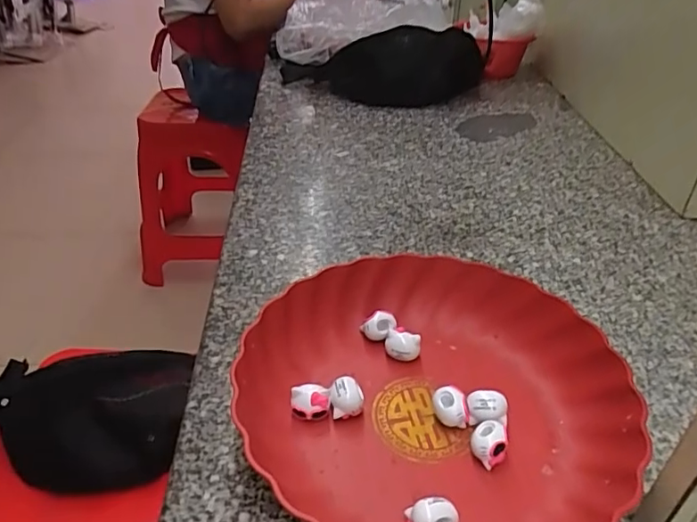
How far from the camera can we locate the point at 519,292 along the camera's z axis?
1.384 feet

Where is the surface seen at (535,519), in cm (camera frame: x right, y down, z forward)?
(10.6, 14.6, 31.2)

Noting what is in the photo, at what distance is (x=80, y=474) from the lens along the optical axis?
0.594 m

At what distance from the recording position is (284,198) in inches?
24.79

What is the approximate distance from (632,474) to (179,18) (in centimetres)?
147.6

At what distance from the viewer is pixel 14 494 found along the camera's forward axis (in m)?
0.596

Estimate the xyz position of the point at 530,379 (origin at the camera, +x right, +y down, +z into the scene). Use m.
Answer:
(0.133, 0.086, 0.403)

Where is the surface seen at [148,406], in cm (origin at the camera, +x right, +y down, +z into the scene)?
(-23.4, 17.0, 64.5)

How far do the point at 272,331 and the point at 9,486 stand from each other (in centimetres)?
43.2

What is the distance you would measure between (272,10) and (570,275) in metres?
1.142

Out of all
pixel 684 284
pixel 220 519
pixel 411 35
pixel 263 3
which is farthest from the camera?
pixel 263 3

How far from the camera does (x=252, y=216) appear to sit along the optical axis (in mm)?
594

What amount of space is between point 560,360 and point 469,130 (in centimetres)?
50.5

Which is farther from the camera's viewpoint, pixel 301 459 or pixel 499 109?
pixel 499 109

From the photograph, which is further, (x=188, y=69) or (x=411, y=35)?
(x=188, y=69)

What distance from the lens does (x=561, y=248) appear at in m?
0.556

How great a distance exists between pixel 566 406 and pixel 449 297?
0.387 feet

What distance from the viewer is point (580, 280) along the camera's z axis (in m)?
0.513

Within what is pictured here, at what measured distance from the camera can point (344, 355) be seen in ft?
1.380

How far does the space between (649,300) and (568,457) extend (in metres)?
0.214

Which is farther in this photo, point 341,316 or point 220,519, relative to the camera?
point 341,316

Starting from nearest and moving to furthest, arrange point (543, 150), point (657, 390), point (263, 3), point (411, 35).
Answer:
point (657, 390)
point (543, 150)
point (411, 35)
point (263, 3)

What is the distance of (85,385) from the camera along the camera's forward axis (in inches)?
24.55
